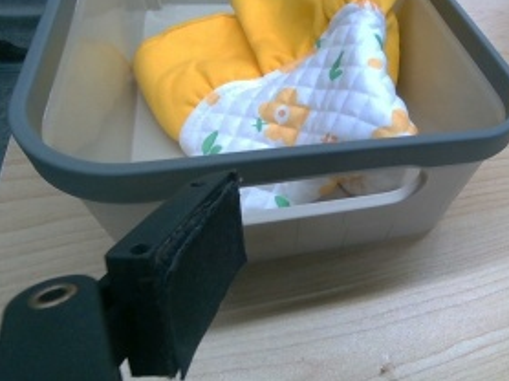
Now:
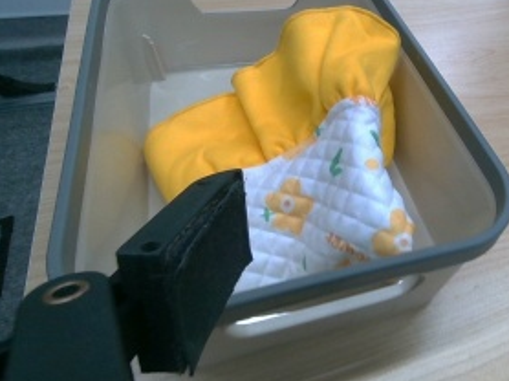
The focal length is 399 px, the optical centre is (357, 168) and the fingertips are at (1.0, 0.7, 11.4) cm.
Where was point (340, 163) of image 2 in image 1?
[341, 65]
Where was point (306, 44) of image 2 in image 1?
out of view
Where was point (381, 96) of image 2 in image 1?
[388, 13]
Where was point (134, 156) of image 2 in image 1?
[122, 71]
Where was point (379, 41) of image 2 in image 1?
out of view
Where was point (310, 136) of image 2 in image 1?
[310, 49]
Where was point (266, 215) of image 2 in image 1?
[258, 125]
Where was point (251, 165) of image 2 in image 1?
[246, 78]
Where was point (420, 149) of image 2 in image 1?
[425, 78]
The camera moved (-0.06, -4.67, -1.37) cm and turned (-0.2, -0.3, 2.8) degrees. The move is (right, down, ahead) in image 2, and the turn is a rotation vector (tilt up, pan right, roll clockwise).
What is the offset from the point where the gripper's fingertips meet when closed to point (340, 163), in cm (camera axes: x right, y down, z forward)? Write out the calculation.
In image 1: (341, 65)
Lens distortion: small
Corrected for the turn = (341, 65) rotated by (0.2, 0.3, -2.8) degrees = (338, 64)
Shift in y = 64 - 163 = -99 px
Pixels from centre = 64 - 168 = -104 px
Depth = (focal length * move down - pixels from centre * move ahead) / shift = (399 * (-4.67) - (-104) * (-1.37)) / (-99) = (-1863.33 - 142.48) / (-99) = -2005.81 / (-99) = 20.3 cm
Right of the camera = (x - centre x) * depth / focal length = (340 - 357) * 20.3 / 399 = -0.9 cm
Down from the camera = (y - centre y) * depth / focal length = (163 - 168) * 20.3 / 399 = -0.3 cm
From the fingertips = (right, down, depth) - fingertips = (-0.9, -0.3, 20.3) - (1.0, 0.7, 11.4) = (-1.9, -1.0, 8.9) cm
If I closed now, would that point be between the fingertips? no
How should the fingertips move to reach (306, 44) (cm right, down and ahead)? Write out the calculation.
In image 1: out of view, so can't triangulate
Depth by eye: about 23.9 cm
Right of the camera = (x - centre x) * depth / focal length = (306 - 357) * 23.9 / 399 = -3.1 cm
Down from the camera = (y - centre y) * depth / focal length = (44 - 168) * 23.9 / 399 = -7.4 cm
From the fingertips = (right, down, depth) - fingertips = (-3.1, -7.4, 23.9) - (1.0, 0.7, 11.4) = (-4.1, -8.1, 12.5) cm
If I closed now, would that point be between the fingertips? no
